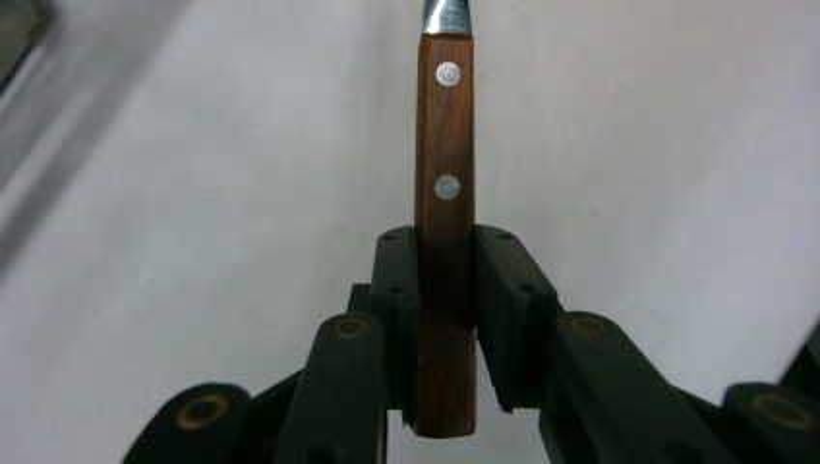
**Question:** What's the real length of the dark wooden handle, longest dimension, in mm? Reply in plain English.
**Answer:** I'd put the dark wooden handle at 83 mm.

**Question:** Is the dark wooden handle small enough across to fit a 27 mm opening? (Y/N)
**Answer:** Y

